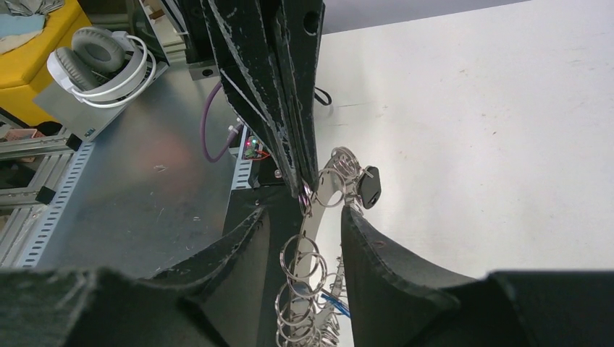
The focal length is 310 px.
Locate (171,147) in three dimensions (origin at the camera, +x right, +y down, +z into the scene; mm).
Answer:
(-256, -55, 585)

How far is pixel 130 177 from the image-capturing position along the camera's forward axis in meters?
0.569

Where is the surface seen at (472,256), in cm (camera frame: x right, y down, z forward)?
(19.6, 9.6, 36.9)

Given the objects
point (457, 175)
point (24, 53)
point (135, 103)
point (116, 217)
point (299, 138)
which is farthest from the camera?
point (24, 53)

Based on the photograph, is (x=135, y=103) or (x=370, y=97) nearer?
(x=370, y=97)

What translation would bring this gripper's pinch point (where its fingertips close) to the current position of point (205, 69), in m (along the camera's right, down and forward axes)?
(-0.058, -0.080, 0.032)

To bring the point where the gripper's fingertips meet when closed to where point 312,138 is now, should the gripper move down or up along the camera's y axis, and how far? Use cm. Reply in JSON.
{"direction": "up", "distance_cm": 3.6}

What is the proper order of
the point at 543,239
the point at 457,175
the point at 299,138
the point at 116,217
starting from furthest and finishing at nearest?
1. the point at 116,217
2. the point at 457,175
3. the point at 543,239
4. the point at 299,138

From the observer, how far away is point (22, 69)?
1780 mm

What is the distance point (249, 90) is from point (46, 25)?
2616 mm

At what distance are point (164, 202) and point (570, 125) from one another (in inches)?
24.31

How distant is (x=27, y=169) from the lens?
0.649m

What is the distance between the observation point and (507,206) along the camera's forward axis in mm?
389

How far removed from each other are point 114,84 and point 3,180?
30.1 cm

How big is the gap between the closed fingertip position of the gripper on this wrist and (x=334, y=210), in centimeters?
29.8

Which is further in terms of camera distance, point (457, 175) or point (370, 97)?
point (370, 97)

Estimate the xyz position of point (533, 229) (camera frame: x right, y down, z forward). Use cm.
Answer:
(26.9, 6.4, 36.8)

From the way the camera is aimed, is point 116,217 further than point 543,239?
Yes

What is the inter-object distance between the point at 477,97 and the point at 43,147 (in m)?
0.838

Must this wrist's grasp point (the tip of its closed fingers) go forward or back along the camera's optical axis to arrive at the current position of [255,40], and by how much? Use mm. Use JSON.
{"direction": "back", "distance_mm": 18}

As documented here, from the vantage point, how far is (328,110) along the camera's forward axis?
0.539 meters

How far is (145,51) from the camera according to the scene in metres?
0.650

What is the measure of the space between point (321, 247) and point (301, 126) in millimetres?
296

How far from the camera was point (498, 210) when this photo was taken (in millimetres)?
389

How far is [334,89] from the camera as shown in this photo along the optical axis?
562mm

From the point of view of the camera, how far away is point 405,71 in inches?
21.50

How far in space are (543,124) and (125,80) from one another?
0.729m
